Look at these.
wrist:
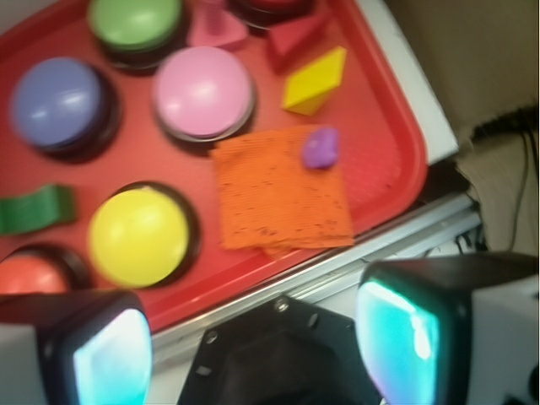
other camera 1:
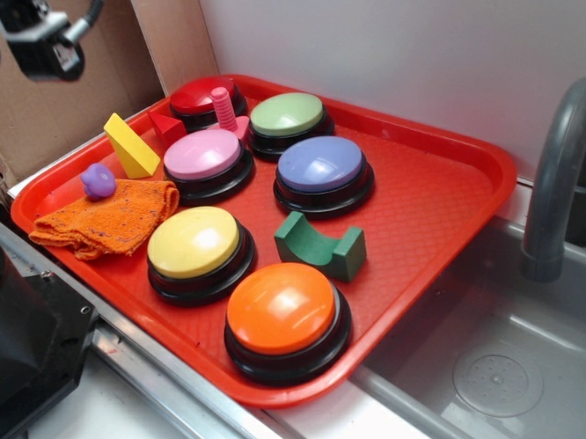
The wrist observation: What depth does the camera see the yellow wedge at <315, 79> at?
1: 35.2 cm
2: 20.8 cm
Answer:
2
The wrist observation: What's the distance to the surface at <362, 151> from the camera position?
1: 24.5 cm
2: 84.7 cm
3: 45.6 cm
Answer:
1
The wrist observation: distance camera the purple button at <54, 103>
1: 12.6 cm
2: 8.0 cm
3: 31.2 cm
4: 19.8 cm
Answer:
4
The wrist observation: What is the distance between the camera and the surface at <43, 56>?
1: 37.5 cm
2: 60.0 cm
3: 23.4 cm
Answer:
3
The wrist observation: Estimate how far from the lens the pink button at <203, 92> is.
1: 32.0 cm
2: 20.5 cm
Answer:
2
